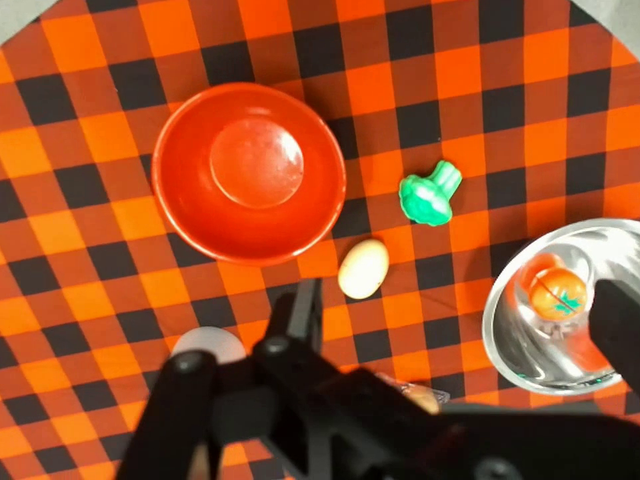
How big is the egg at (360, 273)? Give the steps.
Actual size ≈ 6.3 cm
Opposite edges: (347, 295), (381, 242)
Size in pixels = sqrt((381 - 347)^2 + (295 - 242)^2) = 63 px
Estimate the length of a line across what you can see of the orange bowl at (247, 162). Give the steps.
Actual size ≈ 16.0 cm
Opposite edges: (196, 95), (301, 252)
Size in pixels = sqrt((301 - 196)^2 + (252 - 95)^2) = 189 px
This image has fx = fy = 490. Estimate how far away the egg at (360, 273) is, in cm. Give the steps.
Distance from the camera = focal length * actual size / size in pixels = 490 * 6.3 / 63 = 49.0 cm
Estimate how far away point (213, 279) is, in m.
0.513
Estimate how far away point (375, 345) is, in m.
0.558
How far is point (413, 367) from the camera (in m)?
0.574
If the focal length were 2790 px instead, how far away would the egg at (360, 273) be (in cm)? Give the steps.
Distance from the camera = focal length * actual size / size in pixels = 2790 * 6.3 / 63 = 279.0 cm
